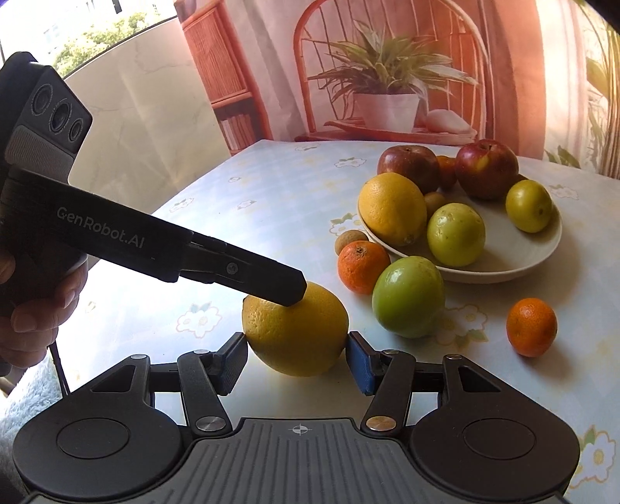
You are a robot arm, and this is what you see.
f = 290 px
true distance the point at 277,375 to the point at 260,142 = 58.0 centimeters.
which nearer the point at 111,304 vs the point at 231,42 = The point at 111,304.
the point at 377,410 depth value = 6.3 centimeters.
